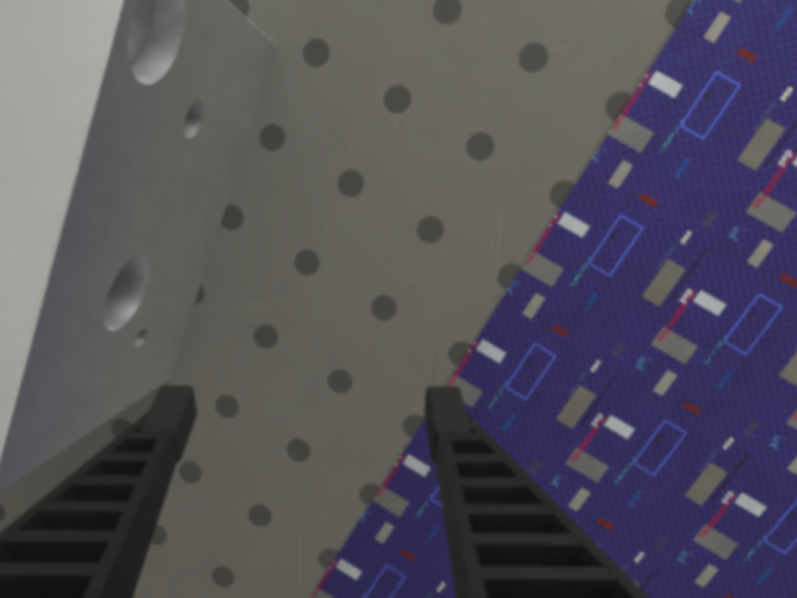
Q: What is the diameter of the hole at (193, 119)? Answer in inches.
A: 0.6
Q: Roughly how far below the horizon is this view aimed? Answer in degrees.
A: 80
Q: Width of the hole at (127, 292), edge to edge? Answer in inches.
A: 1.2
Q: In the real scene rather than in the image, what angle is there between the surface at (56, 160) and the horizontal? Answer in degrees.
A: 0
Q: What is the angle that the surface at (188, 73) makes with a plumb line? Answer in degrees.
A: 0
